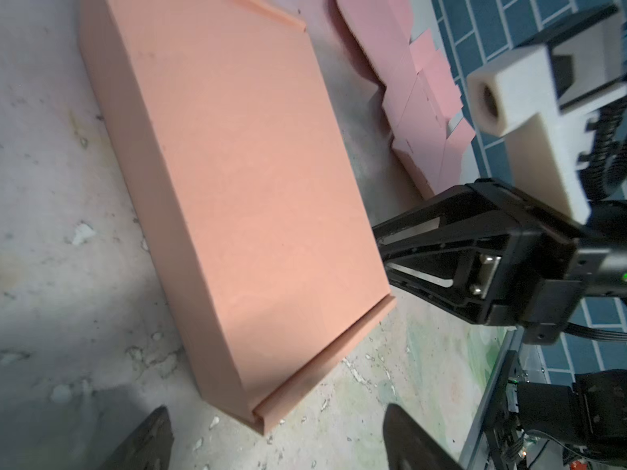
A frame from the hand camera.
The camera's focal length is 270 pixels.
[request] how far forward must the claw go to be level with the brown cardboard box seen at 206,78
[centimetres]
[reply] 5.5 cm.
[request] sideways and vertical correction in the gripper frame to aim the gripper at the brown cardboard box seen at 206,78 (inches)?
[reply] Left: 0.9 in and up: 3.9 in.
